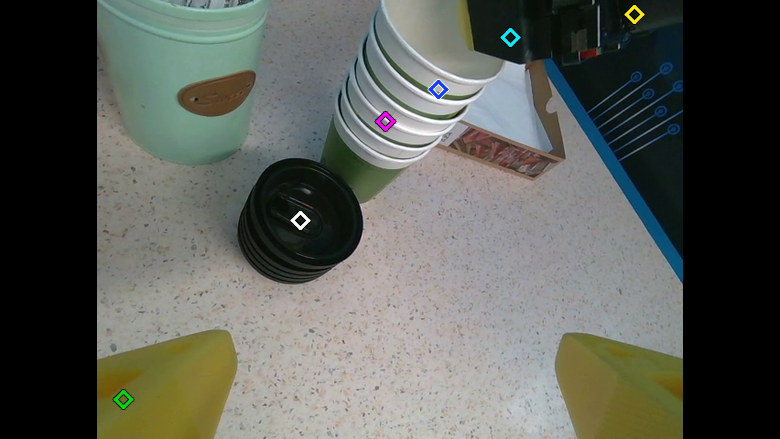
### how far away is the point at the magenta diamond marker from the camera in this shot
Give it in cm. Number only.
24.1

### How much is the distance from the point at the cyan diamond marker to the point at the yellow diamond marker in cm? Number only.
5.4

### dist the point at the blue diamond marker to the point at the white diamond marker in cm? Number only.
14.5

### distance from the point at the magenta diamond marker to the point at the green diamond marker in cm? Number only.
21.0

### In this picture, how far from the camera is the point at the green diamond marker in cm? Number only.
6.0

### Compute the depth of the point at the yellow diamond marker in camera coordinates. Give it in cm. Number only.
16.0

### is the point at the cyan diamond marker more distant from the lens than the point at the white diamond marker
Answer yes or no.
no

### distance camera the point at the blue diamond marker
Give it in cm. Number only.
21.3

